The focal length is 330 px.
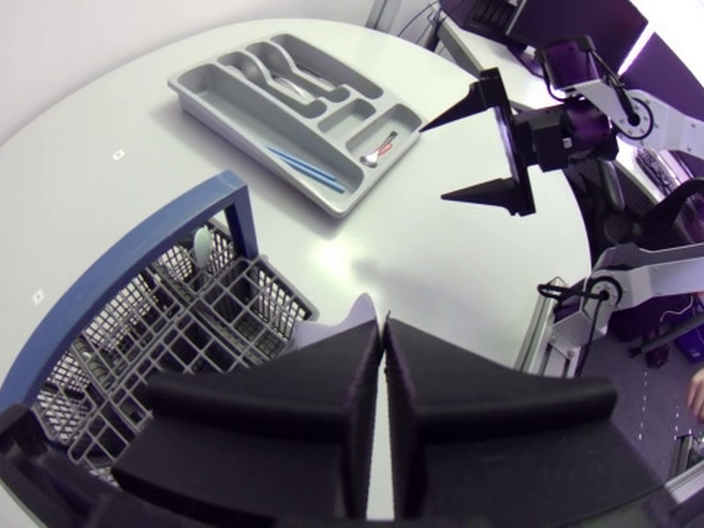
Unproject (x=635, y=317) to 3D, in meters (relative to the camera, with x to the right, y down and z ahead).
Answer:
(1.489, 0.324, 1.275)

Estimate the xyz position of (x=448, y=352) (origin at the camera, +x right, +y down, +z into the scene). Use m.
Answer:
(0.021, 0.020, 0.069)

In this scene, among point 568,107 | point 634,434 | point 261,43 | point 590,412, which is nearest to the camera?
point 590,412

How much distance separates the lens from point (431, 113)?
61.1cm

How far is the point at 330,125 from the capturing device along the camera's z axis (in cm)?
47.8

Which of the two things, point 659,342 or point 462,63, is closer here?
point 462,63

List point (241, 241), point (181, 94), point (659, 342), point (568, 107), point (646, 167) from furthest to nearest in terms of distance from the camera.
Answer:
point (659, 342)
point (646, 167)
point (181, 94)
point (568, 107)
point (241, 241)

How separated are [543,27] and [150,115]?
3.991 ft

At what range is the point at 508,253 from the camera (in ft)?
1.571

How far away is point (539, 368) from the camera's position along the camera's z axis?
0.351 m

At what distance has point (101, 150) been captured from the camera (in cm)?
37.7

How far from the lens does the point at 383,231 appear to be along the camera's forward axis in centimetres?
43.6

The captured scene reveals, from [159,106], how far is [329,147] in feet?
1.021

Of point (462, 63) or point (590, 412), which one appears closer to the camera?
point (590, 412)

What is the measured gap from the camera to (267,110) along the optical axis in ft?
1.463

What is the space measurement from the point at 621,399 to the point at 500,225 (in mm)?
1584

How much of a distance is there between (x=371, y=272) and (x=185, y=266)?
0.753 feet

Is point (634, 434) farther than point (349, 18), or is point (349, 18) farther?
point (634, 434)

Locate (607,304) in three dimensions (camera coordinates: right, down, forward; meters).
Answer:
(0.295, 0.054, 0.302)

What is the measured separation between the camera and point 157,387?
0.040 meters

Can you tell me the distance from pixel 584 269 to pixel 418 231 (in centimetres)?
35.5

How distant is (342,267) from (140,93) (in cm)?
48.1

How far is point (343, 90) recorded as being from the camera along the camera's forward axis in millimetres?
502
